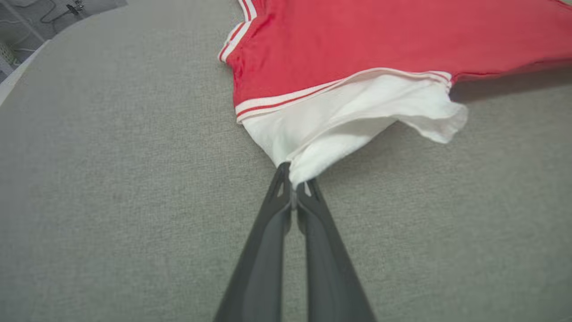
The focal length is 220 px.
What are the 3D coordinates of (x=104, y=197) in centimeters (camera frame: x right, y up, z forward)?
(-14.1, -3.5, 16.5)

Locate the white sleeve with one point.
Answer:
[339, 121]

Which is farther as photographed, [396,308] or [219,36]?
[219,36]

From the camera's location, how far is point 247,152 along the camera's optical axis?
0.177m

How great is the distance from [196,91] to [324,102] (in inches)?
4.83

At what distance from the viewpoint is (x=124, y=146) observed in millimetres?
185

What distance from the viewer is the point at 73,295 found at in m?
0.136

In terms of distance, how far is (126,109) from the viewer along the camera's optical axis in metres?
0.205

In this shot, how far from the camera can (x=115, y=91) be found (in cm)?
21.8

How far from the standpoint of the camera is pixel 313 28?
240 millimetres

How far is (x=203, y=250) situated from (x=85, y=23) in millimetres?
396

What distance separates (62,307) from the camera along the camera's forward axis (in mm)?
133

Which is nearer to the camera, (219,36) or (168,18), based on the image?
(219,36)

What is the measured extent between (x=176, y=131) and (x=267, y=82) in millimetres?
93

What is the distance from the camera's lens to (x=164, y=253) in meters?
0.147

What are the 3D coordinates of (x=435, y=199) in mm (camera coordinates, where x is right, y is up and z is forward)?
(110, -34, 157)

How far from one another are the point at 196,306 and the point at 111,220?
0.089 metres

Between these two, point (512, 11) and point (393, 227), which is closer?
point (393, 227)
